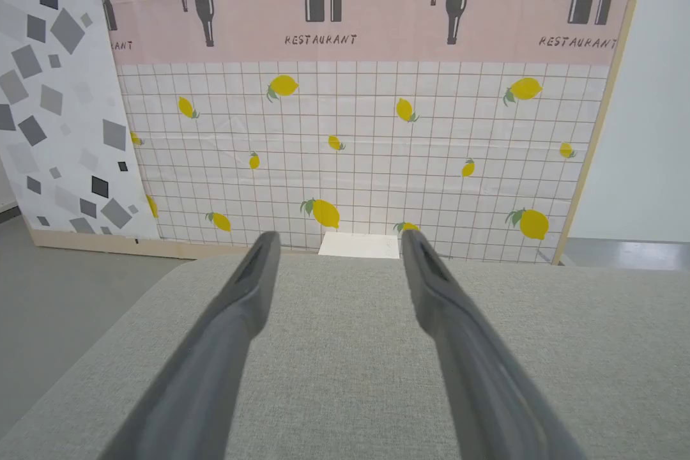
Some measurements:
1. Picture a shutter sliding up over the image from the bottom. Which gets covered first: the pink sign at pixel column 167, row 30 or the lemon-print grid fence at pixel column 391, row 181?
the lemon-print grid fence
2. From the camera's view, which of left or right makes the statement 'the lemon-print grid fence at pixel column 391, row 181 lies to the ___ of the pink sign at pixel column 167, row 30' untrue?
left
